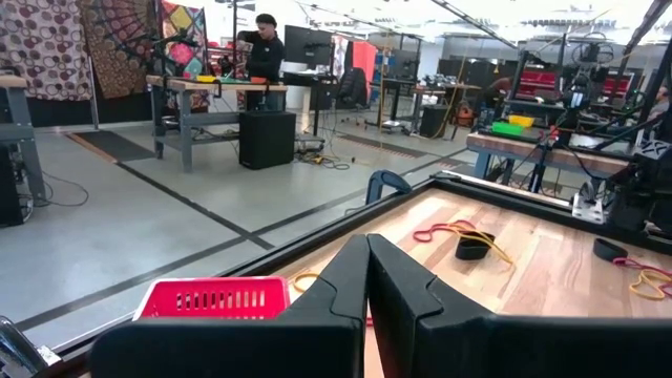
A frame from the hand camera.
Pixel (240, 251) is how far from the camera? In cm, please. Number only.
211.7

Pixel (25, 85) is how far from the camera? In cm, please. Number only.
205.4

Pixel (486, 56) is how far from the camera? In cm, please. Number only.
477.1

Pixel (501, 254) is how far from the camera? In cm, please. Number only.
51.2

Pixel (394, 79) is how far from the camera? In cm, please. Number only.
515.7

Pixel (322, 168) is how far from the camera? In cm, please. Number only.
392.5

